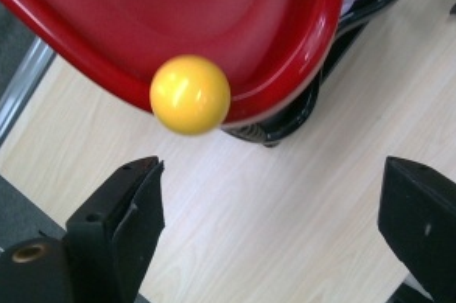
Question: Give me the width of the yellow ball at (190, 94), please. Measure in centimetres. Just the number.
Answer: 3.1

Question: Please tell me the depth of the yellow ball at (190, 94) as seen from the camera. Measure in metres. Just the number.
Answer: 0.124

